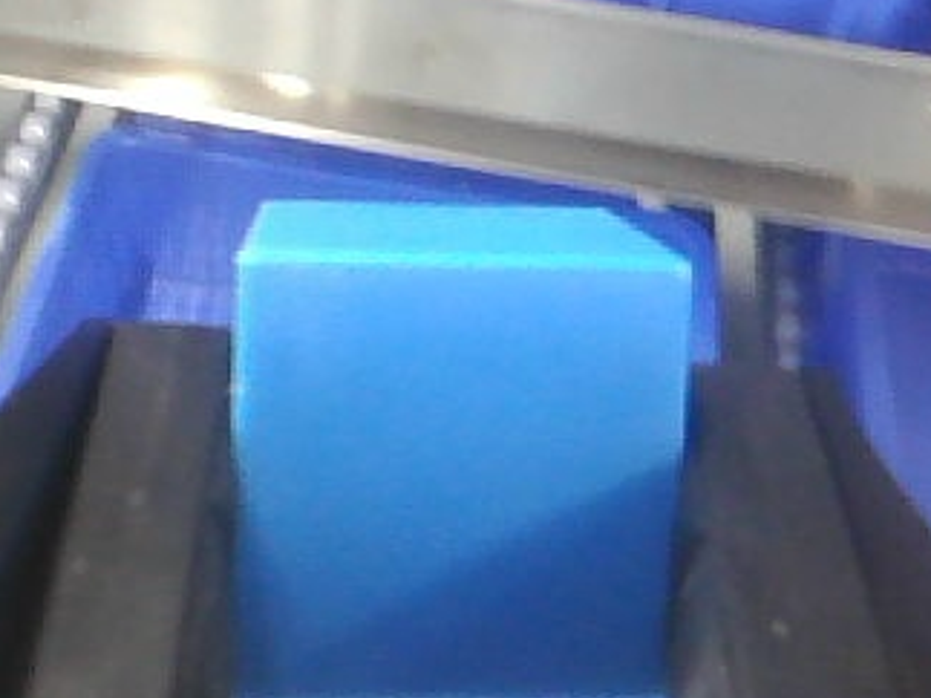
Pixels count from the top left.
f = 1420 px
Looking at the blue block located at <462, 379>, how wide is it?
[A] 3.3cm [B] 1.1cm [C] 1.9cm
A
